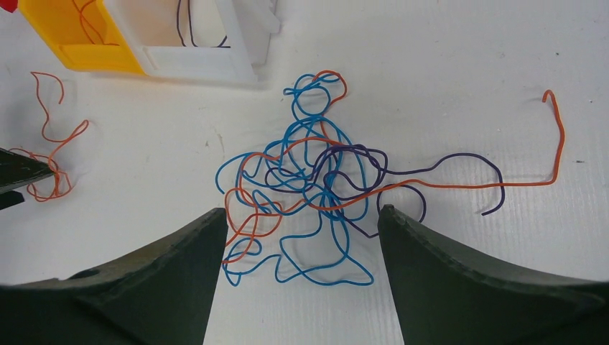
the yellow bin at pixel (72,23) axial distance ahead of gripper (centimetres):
25.1
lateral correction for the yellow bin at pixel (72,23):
left
